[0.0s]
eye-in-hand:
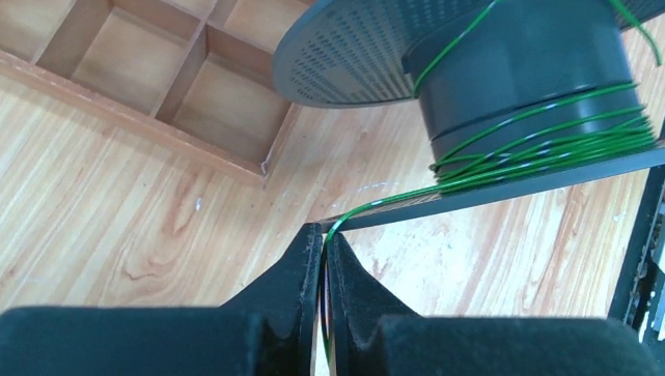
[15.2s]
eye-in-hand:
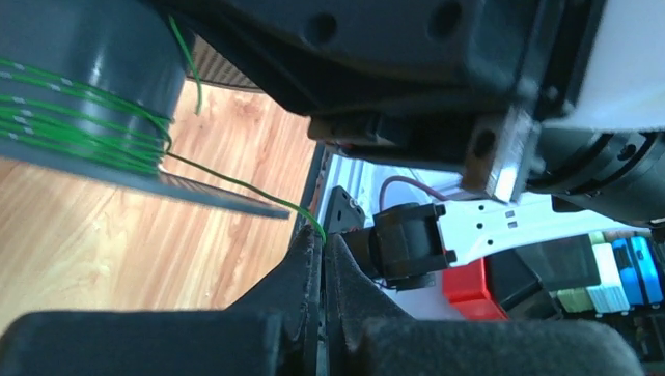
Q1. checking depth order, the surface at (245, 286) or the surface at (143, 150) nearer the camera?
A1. The surface at (143, 150) is in front.

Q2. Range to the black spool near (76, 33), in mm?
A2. Maybe 142 mm.

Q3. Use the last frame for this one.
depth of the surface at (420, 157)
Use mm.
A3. The surface at (420, 157) sits about 127 mm away.

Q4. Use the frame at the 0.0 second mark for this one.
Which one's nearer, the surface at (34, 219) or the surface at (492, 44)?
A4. I'd say the surface at (492, 44).

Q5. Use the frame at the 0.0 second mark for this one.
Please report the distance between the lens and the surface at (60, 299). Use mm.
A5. 311 mm or so.

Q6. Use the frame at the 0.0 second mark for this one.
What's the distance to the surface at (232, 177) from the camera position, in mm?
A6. It's about 344 mm away.

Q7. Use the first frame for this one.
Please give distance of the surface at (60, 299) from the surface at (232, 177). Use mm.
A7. Looks like 148 mm.

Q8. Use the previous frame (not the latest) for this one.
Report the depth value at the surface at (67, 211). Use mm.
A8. Estimated at 322 mm.

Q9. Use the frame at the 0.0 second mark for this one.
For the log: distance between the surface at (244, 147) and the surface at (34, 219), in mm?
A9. 159 mm

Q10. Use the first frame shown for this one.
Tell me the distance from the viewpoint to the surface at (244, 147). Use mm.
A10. Somewhere near 352 mm.

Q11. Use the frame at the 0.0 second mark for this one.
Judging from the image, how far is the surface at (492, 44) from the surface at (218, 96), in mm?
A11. ~252 mm

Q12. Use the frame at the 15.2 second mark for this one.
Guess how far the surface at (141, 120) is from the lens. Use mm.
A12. 163 mm from the camera.

